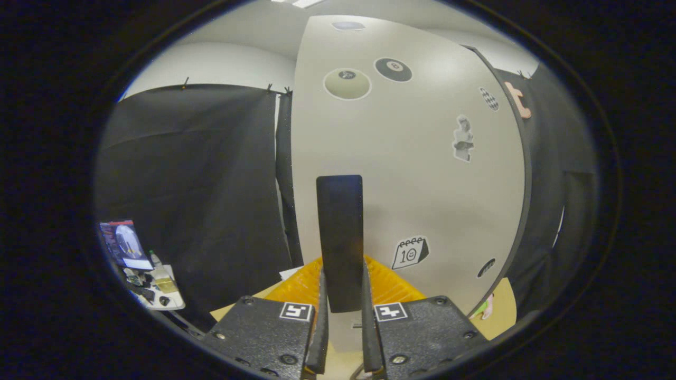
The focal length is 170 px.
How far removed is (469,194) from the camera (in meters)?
0.189

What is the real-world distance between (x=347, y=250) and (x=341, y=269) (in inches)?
0.80

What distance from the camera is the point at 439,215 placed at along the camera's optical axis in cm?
18.6

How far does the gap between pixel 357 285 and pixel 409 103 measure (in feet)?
0.771

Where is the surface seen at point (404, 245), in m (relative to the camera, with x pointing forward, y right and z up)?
(0.185, 0.074, -0.073)

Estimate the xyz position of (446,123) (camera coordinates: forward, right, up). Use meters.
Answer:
(0.182, 0.141, 0.107)

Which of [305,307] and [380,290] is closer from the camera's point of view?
[305,307]

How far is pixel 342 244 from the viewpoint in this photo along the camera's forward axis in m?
0.125

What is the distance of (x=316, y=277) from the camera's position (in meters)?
0.114

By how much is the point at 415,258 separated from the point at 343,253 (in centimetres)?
11.9

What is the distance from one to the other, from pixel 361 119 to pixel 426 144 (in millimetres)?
85

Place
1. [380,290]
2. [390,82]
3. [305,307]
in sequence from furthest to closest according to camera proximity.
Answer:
[390,82]
[380,290]
[305,307]

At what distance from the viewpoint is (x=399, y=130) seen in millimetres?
177

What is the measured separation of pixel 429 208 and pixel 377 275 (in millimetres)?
116

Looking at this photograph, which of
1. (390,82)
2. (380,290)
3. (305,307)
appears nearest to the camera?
(305,307)

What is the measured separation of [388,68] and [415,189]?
0.190 m

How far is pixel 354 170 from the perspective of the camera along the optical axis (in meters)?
0.170

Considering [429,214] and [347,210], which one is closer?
[347,210]

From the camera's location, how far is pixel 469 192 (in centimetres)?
18.9

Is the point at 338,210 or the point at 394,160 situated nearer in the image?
the point at 338,210

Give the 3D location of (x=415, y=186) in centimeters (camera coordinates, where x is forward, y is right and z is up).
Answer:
(18.2, 8.3, 0.8)

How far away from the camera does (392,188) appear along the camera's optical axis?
17.9 centimetres

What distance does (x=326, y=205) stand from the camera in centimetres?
12.1
